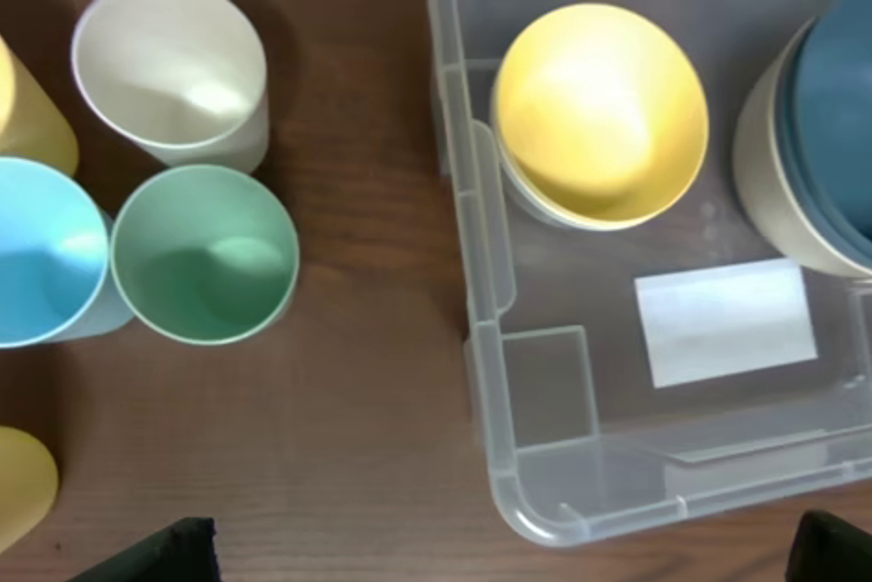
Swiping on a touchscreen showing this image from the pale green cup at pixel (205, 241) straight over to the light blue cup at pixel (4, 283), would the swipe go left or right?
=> Left
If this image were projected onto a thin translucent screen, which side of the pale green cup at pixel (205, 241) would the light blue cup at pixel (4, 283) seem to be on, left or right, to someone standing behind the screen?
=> Right
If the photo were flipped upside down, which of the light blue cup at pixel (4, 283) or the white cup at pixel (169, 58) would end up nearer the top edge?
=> The light blue cup
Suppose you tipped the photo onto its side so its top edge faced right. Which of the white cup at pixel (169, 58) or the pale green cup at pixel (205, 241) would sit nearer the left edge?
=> The pale green cup
